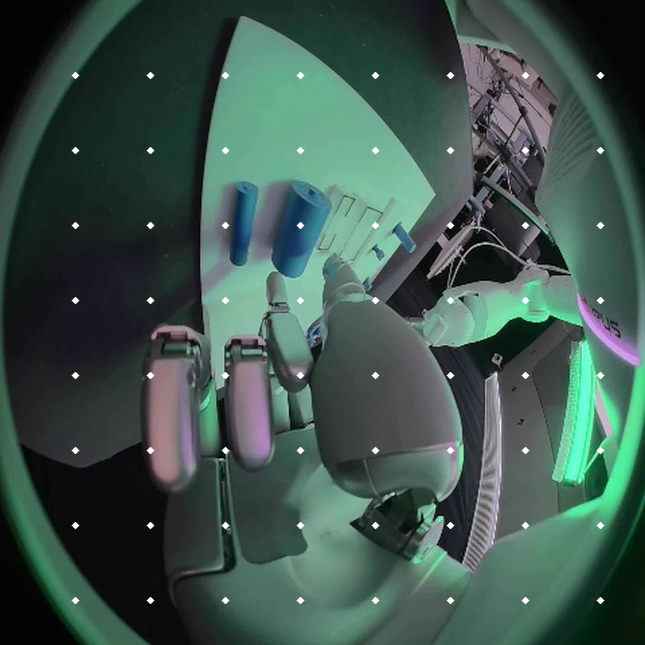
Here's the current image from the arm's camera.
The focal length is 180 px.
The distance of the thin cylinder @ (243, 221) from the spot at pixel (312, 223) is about 4.7 centimetres.
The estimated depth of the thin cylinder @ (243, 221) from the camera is 10.5 centimetres.
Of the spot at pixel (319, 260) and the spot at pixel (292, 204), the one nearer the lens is the spot at pixel (292, 204).
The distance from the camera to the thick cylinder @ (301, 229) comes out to 12.3 centimetres.
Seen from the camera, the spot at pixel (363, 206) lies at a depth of 16.8 centimetres.
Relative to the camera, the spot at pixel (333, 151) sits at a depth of 12.0 centimetres.
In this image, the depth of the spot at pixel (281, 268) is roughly 14.7 centimetres.
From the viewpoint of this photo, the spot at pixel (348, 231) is 18.9 centimetres away.
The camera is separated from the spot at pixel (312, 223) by 12.1 centimetres.
